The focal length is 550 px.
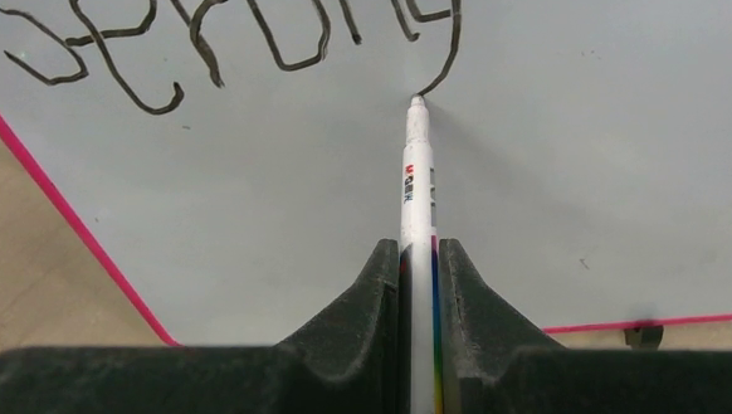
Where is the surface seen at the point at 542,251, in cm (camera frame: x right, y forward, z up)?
(8.8, 26.4, -2.2)

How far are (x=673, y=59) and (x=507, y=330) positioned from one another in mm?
151

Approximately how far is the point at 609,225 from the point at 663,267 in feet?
0.173

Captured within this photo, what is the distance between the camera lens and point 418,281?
0.112m

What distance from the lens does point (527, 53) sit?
184 mm

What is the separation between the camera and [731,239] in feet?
0.842

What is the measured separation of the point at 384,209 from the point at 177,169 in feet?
0.285

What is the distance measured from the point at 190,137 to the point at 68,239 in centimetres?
21.1

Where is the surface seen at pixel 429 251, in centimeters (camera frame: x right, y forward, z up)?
(1.6, 13.2, -1.1)

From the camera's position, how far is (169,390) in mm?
34

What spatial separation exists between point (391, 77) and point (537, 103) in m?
0.056

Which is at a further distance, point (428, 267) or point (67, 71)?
point (67, 71)

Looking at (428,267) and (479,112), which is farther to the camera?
(479,112)

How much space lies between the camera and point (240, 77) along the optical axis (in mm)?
196

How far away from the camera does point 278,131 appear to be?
8.40 inches

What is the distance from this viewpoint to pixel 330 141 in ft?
0.711

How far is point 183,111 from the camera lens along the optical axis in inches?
8.20

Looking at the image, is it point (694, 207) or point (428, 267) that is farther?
point (694, 207)

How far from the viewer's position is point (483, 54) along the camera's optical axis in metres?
0.185

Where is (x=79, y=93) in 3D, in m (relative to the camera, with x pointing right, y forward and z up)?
(-0.101, 0.204, 0.040)

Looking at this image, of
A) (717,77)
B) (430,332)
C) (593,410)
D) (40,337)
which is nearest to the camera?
(593,410)

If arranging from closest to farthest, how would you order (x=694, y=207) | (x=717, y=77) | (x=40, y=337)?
(x=717, y=77)
(x=694, y=207)
(x=40, y=337)

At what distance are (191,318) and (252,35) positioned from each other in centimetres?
18.1
